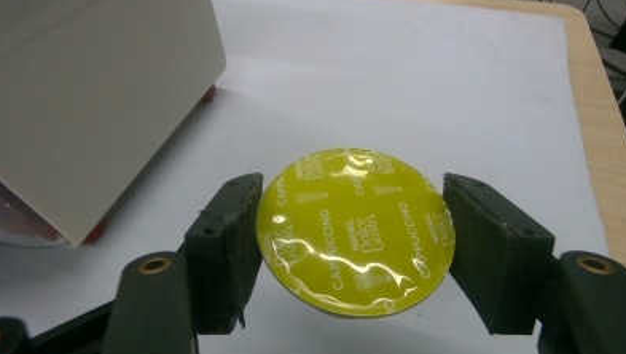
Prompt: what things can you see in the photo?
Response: a cappuccino capsule, black gripper fingers, a pale boxy object, white paper, a wooden table

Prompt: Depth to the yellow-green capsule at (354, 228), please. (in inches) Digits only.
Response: 3.5

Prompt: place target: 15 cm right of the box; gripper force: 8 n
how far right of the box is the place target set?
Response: 15 cm

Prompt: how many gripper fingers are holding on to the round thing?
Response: two

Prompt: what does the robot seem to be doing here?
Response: gripping a coffee capsule

